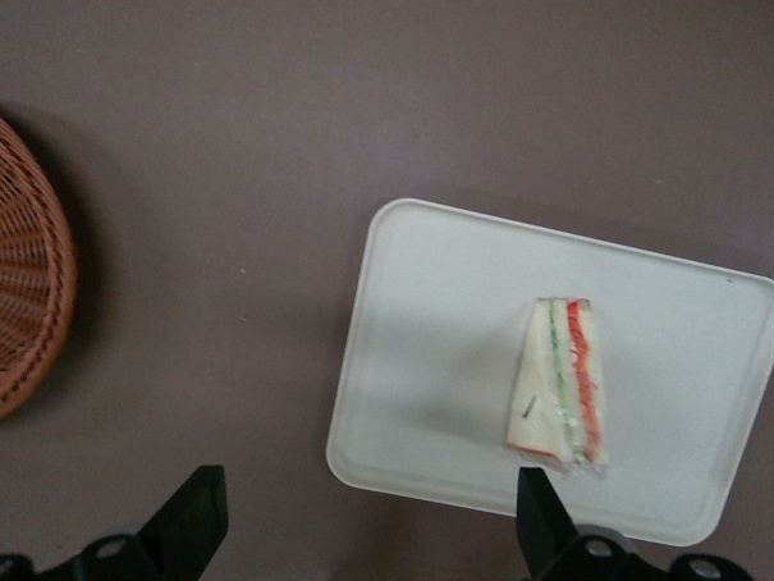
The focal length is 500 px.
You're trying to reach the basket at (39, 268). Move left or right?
left
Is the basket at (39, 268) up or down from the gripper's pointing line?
up
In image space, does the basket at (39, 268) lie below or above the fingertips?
above
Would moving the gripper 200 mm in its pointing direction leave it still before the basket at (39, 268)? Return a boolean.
true
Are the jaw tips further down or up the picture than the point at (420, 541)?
up
